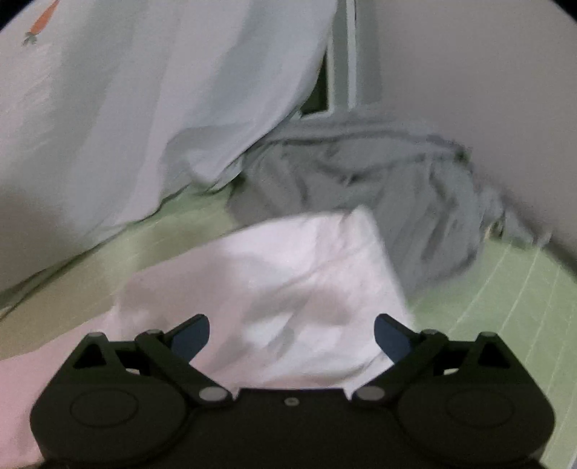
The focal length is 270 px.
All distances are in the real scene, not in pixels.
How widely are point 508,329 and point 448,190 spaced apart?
0.539 ft

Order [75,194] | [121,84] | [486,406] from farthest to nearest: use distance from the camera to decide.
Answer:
[75,194] > [121,84] > [486,406]

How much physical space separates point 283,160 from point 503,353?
28.5 centimetres

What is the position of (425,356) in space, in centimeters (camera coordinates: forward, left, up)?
(7.0, -3.9, -3.2)

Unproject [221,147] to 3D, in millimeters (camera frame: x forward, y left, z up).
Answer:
(328, 97, 137)

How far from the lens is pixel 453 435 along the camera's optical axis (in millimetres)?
37

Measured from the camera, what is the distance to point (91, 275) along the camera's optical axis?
1.007 feet

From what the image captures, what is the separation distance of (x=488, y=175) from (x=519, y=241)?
14.2 centimetres

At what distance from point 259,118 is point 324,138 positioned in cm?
9.4

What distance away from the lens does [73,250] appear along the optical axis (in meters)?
0.33

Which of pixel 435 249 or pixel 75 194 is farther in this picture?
pixel 75 194

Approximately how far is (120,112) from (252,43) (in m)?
0.19

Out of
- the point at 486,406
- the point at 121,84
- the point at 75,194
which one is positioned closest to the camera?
the point at 486,406

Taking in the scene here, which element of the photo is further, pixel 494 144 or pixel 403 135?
pixel 494 144

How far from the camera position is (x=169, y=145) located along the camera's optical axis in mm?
313

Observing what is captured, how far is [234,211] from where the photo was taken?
0.36m

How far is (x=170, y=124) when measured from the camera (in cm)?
29.4

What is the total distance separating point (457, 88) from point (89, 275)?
644 millimetres

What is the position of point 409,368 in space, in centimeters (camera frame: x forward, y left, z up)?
(6.5, -3.2, -3.3)

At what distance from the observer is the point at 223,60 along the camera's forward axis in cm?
26.1

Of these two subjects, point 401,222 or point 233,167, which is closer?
point 401,222

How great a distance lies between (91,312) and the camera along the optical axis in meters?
0.26

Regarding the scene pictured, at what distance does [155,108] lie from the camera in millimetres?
276
